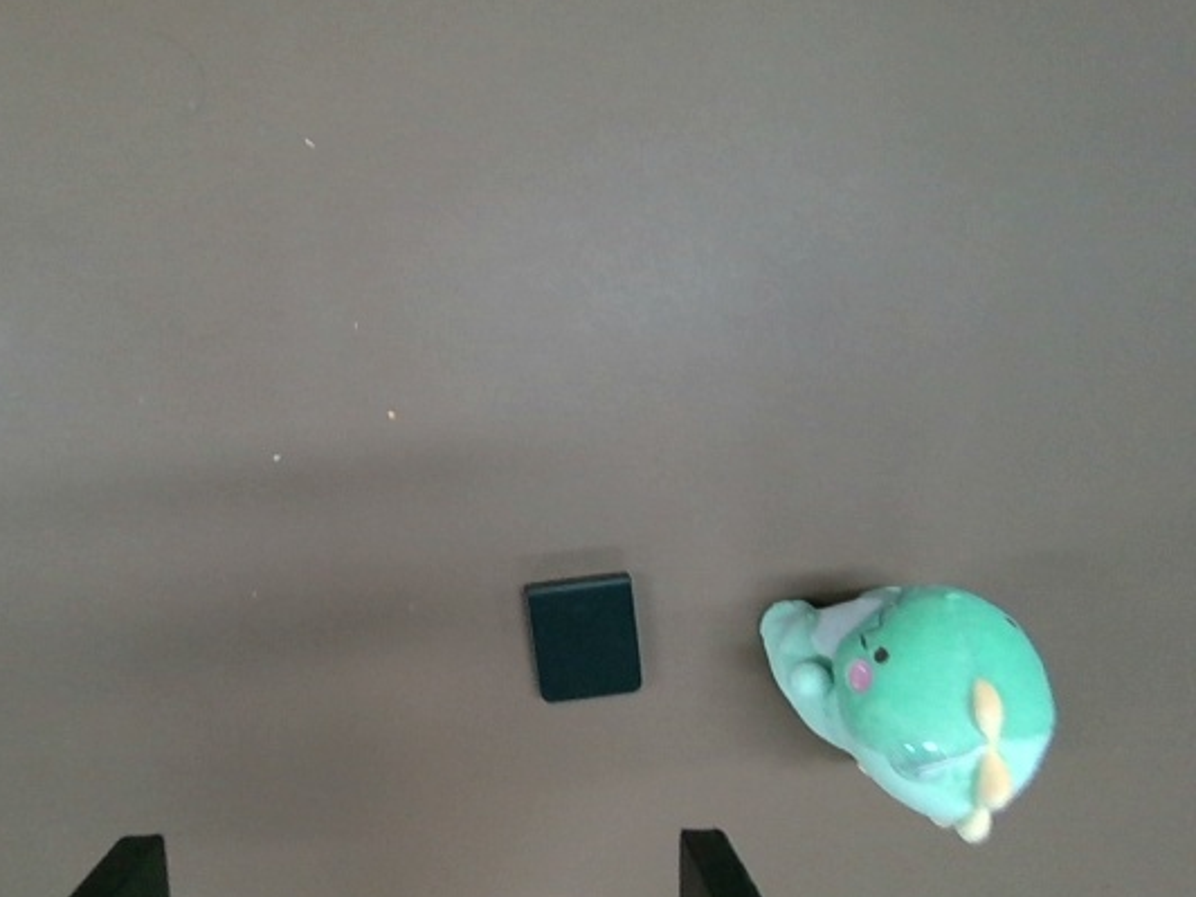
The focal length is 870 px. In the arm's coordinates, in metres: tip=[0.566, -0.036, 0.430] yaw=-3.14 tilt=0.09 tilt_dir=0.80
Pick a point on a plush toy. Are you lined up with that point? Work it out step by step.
Plush toy: at (922, 680)
Spot straight below the gripper: (498, 508)
Offset right in the image ≈ 0.215 m
Offset up in the image ≈ -0.061 m
Image right, in the arm's axes = (cos(yaw), sin(yaw)) = (cos(-3.14), sin(-3.14)) = (-1.000, -0.002)
Image up, in the arm's axes = (-sin(yaw), cos(yaw)) = (0.002, -1.000)
Move = offset right * image right + offset up * image up = 0.215 * (-1.000, -0.002) + (-0.061) * (0.002, -1.000) = (-0.215, 0.061) m
Goal = tip + move = (0.566, -0.036) + (-0.215, 0.061) = (0.351, 0.025) m
Distance to move = sqrt((-0.215)^2 + 0.061^2) = 0.223 m
Lined up (within 0.02 m)? 0.223 >= 0.02, so no
